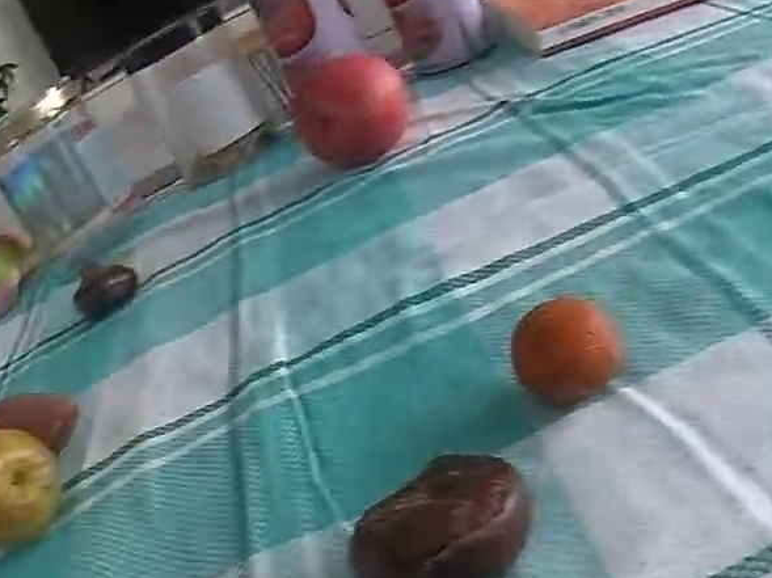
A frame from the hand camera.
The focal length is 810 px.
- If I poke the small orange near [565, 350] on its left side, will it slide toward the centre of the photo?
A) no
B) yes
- A)
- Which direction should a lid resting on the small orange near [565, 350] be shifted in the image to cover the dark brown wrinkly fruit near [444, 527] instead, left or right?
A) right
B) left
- B)
